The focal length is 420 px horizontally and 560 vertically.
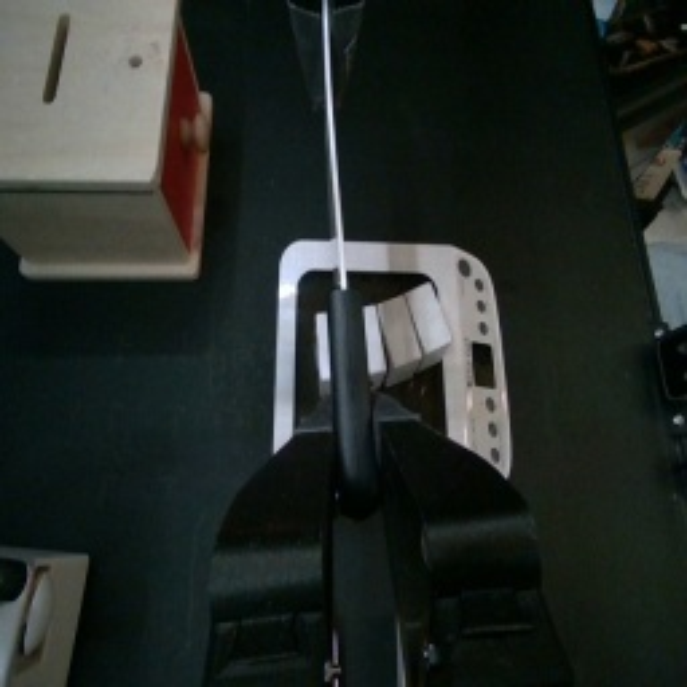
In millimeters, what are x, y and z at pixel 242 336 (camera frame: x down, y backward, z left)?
(-6, -361, 81)

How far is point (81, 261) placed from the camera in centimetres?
36.1

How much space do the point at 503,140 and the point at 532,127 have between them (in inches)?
1.55

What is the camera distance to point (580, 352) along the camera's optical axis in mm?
383

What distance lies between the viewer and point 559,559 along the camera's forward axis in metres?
0.333

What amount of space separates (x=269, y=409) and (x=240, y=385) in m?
0.030

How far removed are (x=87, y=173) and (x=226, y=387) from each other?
154 mm

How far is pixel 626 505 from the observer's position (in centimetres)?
34.9

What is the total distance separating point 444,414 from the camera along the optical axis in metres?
0.342

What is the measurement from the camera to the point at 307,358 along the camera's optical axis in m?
0.340

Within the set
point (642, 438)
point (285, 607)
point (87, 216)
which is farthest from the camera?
point (642, 438)

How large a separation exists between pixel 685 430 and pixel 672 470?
0.032 m

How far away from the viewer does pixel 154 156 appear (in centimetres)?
29.1

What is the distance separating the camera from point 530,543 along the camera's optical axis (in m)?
0.073

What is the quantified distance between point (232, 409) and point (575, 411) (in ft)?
0.981

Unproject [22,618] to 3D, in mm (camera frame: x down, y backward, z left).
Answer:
(102, -207, 156)

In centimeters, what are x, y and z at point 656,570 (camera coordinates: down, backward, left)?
(13.6, -33.6, -26.0)

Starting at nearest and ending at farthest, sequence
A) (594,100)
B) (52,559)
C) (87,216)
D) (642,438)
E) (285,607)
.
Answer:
1. (285,607)
2. (52,559)
3. (87,216)
4. (642,438)
5. (594,100)

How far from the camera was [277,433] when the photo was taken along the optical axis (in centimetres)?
31.5

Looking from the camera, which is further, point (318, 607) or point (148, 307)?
point (148, 307)

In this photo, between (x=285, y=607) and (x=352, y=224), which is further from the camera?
(x=352, y=224)

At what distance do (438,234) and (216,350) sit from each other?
22.4 centimetres

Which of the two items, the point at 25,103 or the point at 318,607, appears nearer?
the point at 318,607
